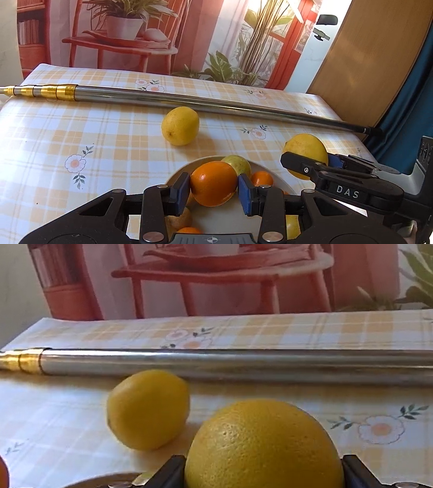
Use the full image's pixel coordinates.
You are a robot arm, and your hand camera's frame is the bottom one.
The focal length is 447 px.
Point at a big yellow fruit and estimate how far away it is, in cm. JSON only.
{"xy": [266, 483], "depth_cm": 11.4}
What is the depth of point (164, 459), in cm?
30.2
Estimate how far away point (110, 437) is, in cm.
33.5
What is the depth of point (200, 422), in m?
0.33
